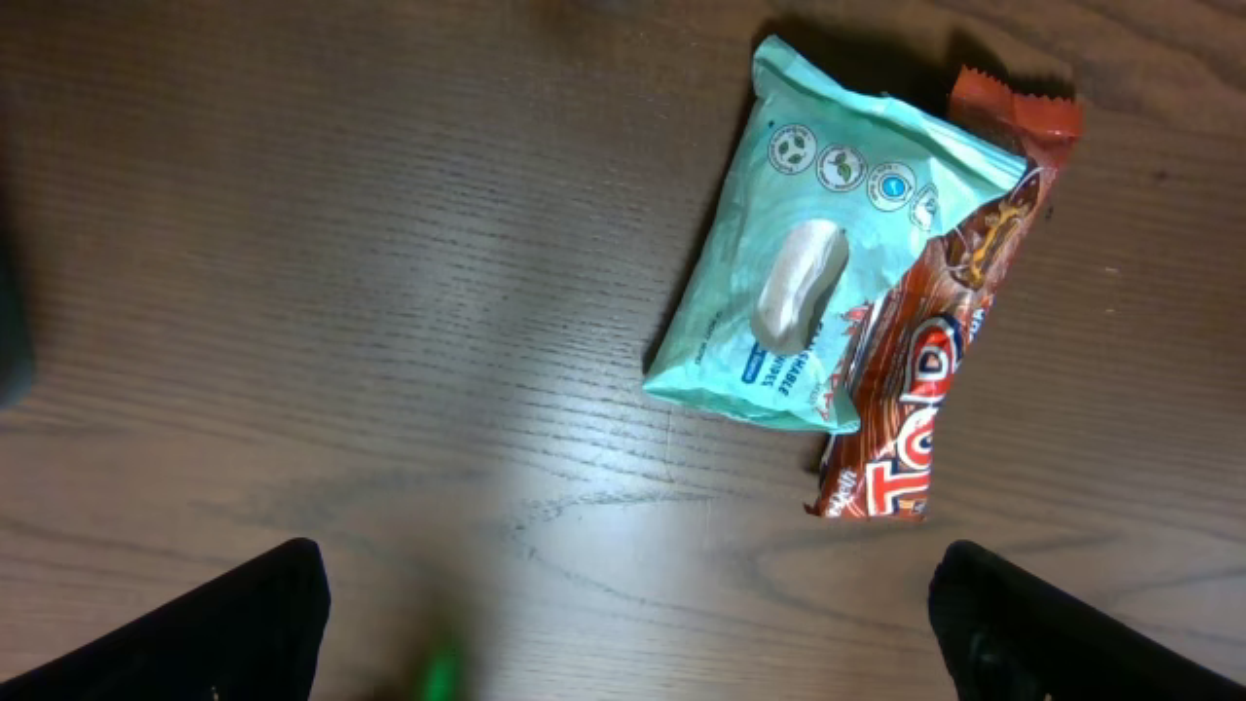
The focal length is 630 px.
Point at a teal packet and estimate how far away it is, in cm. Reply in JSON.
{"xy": [859, 176], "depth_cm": 17.9}
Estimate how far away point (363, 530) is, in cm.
28.6
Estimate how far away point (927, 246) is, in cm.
20.3
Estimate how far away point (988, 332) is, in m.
0.246
